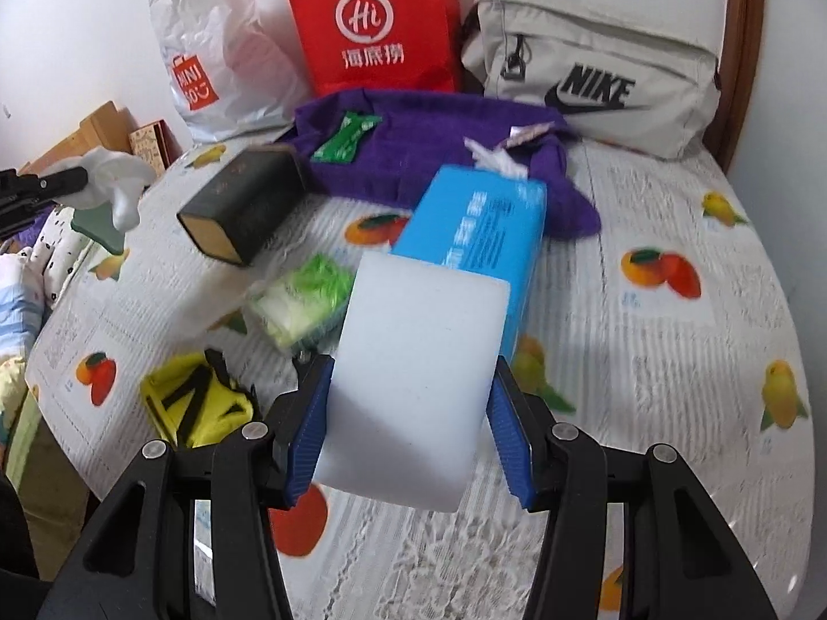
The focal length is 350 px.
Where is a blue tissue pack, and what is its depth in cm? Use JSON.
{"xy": [477, 228], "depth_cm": 21.8}
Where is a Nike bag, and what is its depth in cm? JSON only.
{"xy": [591, 80], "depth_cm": 33.5}
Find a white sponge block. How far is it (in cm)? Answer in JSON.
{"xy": [414, 382], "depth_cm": 10.1}
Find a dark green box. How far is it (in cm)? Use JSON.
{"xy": [243, 208], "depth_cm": 28.7}
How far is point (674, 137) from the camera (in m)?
0.335
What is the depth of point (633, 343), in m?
0.211
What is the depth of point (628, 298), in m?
0.236
